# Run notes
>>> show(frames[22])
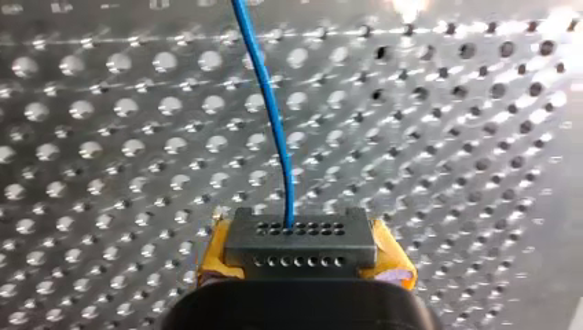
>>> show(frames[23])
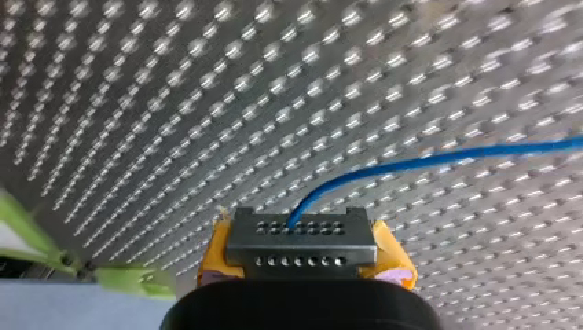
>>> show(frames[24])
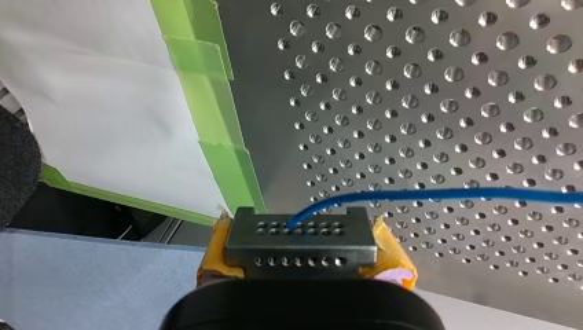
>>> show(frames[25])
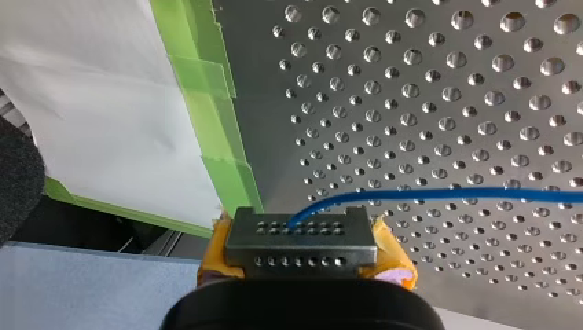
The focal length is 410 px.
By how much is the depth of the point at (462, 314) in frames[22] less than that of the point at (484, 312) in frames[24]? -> 4.3 inches.
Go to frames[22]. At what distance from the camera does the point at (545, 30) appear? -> 7.6 inches.
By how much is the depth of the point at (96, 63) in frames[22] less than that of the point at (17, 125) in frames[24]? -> 10.8 inches.
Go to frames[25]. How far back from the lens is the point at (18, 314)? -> 23.8 inches.
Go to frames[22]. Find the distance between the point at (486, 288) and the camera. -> 10.3 inches.
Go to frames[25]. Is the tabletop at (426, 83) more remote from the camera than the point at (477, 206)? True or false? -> False.
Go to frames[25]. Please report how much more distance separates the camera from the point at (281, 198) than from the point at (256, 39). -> 4.3 inches.
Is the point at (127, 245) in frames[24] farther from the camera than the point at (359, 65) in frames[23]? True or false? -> True.
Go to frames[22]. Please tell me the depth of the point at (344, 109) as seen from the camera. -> 7.9 inches.
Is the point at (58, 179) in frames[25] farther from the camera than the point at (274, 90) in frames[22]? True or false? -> True.
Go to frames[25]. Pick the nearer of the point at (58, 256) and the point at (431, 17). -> The point at (431, 17).
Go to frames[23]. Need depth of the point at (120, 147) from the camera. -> 11.4 inches.
